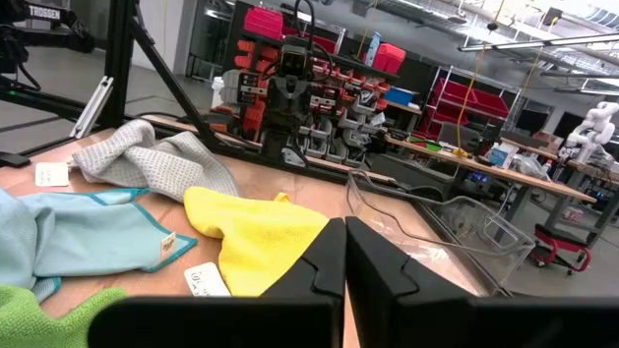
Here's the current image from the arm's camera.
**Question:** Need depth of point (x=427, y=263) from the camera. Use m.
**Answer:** 0.518 meters

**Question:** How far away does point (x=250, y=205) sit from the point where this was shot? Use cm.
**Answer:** 48.9 centimeters

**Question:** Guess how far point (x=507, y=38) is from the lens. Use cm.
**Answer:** 474.9 centimeters

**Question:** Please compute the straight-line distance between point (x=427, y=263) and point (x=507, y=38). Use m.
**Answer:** 5.518 meters

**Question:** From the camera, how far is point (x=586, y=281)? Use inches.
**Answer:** 109.2 inches

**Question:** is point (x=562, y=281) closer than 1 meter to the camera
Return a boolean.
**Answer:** false

